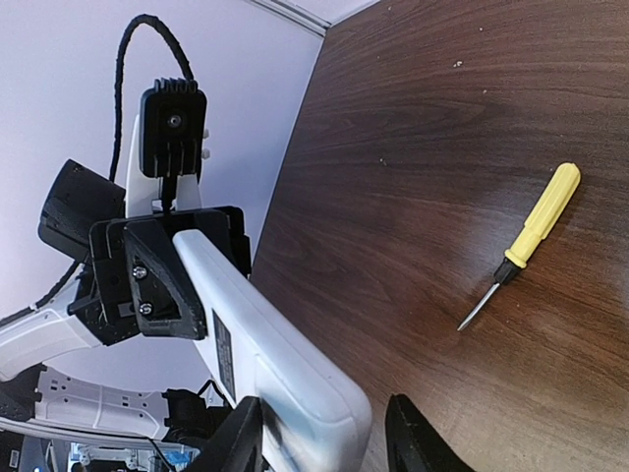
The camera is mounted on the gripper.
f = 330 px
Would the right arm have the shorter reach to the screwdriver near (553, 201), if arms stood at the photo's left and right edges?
yes
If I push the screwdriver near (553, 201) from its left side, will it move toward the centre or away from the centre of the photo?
away from the centre
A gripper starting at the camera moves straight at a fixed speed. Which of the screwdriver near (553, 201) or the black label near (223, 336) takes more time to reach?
the screwdriver
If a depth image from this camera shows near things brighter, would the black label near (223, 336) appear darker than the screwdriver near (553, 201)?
no
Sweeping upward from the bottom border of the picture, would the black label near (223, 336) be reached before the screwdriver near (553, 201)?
yes
